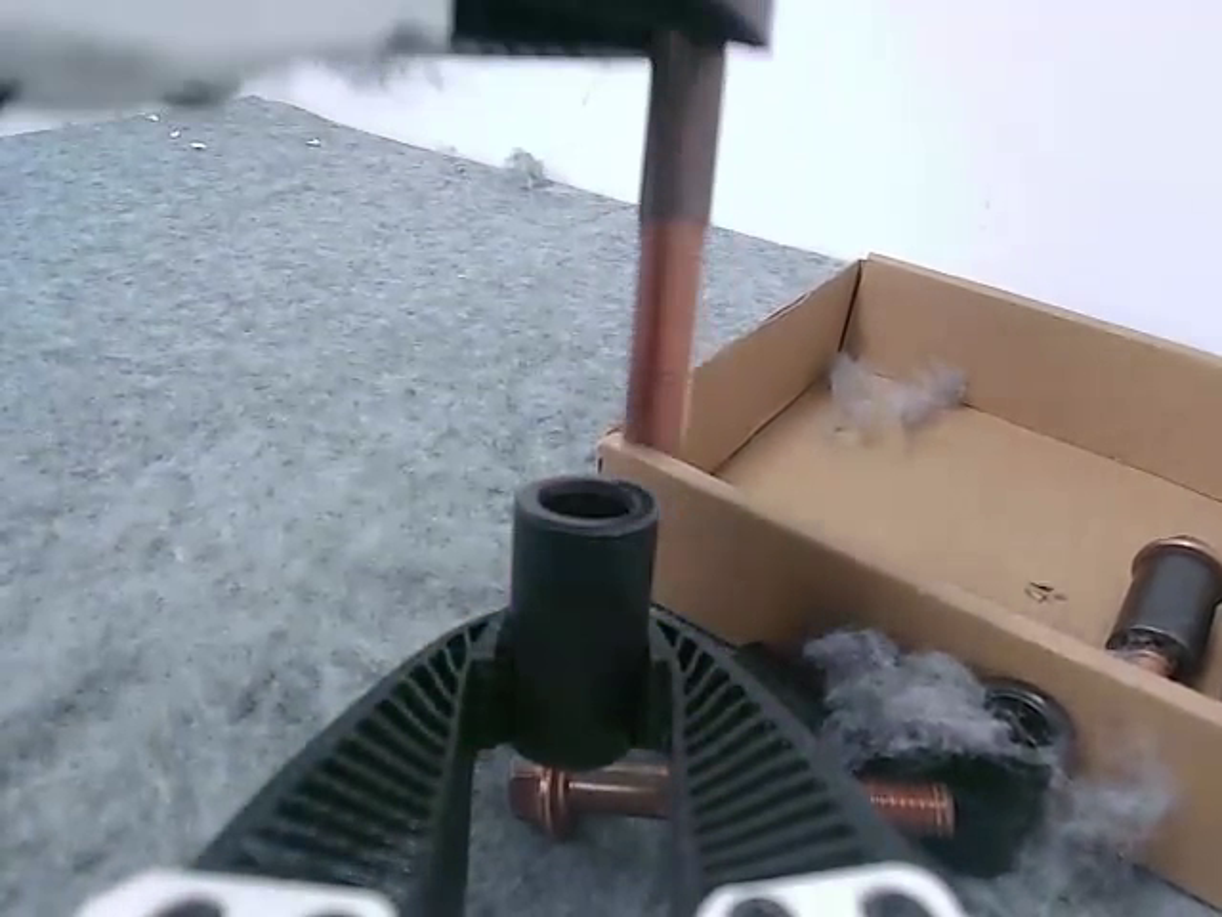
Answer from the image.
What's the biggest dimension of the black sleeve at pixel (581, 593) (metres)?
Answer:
Roughly 0.040m.
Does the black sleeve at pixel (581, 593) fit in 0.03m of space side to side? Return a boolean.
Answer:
True
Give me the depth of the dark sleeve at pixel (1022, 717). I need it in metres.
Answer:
0.147m, roughly.
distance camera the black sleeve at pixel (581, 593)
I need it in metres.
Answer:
I'd say 0.108m.
